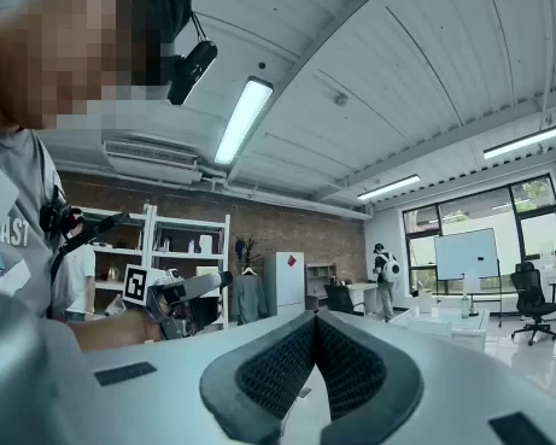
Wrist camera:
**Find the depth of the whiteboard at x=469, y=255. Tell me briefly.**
Seen from the camera, the whiteboard at x=469, y=255 lies at a depth of 2.19 metres.

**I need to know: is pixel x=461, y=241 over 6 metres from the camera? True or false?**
False.

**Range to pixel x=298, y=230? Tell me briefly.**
Seen from the camera, pixel x=298, y=230 lies at a depth of 3.88 metres.

